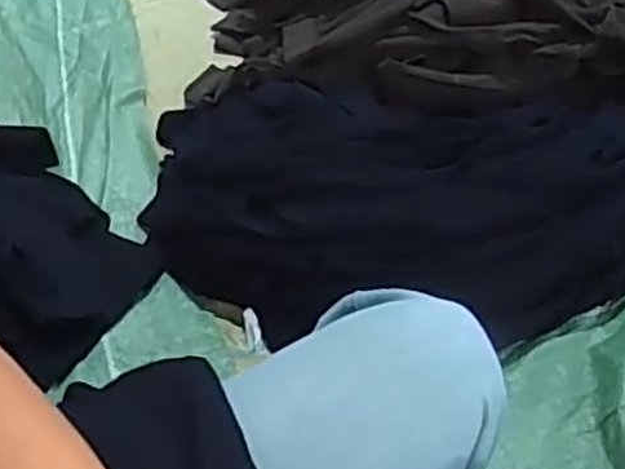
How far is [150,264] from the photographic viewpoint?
3.216 ft

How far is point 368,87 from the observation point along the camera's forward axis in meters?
1.16

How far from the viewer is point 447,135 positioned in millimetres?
957

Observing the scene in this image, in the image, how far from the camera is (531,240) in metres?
0.89

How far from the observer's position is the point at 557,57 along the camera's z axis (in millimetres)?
1082

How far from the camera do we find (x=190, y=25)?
51.53 inches

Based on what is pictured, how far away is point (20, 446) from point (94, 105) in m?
0.94

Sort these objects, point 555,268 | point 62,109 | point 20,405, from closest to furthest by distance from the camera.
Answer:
point 20,405 → point 555,268 → point 62,109

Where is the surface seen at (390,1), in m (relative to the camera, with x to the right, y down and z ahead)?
(0.109, -0.321, 1.107)

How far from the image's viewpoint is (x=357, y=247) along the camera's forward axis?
0.91 metres

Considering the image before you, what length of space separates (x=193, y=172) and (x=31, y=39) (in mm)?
427

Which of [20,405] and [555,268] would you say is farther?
[555,268]

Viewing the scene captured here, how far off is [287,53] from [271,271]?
38.0 centimetres

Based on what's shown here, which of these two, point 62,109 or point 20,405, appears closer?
point 20,405

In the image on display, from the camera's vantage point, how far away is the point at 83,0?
135.1cm

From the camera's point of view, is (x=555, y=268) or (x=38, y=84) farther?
(x=38, y=84)

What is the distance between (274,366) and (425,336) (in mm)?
88

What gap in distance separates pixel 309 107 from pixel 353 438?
26.43 inches

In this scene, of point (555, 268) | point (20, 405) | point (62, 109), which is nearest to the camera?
point (20, 405)

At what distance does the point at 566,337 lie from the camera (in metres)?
0.93

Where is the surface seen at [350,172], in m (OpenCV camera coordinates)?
(0.044, -0.070, 0.915)

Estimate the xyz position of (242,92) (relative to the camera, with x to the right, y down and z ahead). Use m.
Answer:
(-0.097, -0.200, 1.150)

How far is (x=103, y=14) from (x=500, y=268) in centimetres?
79.3
